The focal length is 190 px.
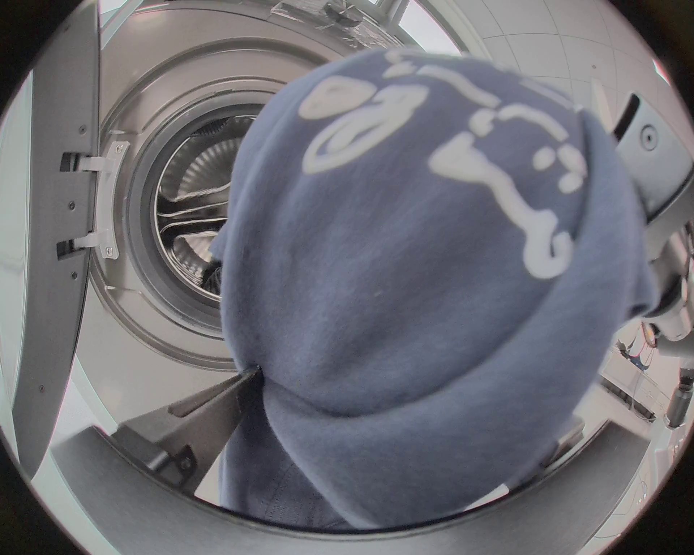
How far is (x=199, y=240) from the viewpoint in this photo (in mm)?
402

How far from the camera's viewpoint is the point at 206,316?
0.219 metres

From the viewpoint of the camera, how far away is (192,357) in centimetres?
21.5

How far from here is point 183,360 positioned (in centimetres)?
20.7

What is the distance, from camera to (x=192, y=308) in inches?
8.12

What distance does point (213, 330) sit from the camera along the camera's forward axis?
225 mm

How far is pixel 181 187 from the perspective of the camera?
0.321m

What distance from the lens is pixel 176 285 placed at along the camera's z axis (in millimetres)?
202

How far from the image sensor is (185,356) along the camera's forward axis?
0.208 m
